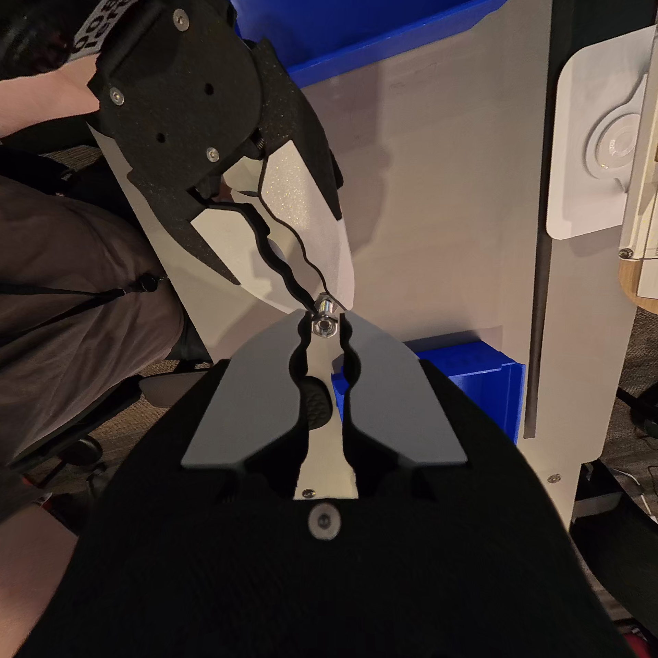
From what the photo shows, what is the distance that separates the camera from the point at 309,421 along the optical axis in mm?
556

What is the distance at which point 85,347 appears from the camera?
0.389 meters

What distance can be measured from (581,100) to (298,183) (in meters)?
0.457

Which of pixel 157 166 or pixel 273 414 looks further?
pixel 157 166

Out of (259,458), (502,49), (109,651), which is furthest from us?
(502,49)

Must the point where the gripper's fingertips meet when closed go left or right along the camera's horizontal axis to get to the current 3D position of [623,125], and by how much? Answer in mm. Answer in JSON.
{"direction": "right", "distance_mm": 381}

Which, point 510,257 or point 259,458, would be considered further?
point 510,257

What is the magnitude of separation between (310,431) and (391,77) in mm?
601

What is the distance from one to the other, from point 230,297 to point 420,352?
0.352 meters

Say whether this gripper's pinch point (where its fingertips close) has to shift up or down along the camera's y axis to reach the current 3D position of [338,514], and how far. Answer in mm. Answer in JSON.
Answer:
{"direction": "down", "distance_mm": 41}

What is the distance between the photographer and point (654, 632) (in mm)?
936

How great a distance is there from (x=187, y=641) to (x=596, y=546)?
64.71 inches

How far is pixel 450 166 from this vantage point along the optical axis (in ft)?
1.257

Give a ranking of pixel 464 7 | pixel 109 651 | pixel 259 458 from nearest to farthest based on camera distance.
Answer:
pixel 109 651 → pixel 259 458 → pixel 464 7

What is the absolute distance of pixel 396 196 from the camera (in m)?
0.399

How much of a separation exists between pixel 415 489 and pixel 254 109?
5.77 inches

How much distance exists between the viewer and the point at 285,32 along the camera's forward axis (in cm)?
31.9

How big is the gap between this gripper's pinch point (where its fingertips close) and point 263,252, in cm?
4.9

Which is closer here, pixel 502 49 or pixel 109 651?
pixel 109 651

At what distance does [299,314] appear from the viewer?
122 millimetres

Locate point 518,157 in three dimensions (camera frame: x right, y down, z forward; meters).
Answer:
(0.260, -0.236, 0.380)

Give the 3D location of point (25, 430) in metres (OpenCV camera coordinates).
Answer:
(-0.355, 0.119, 0.322)

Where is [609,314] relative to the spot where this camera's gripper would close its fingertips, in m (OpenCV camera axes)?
(0.496, -0.019, 0.342)

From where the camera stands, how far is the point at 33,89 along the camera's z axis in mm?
268

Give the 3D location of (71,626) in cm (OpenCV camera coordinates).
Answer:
(-3.9, 4.5, 4.1)

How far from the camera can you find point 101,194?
20.09 inches

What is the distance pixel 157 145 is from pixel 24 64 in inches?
2.29
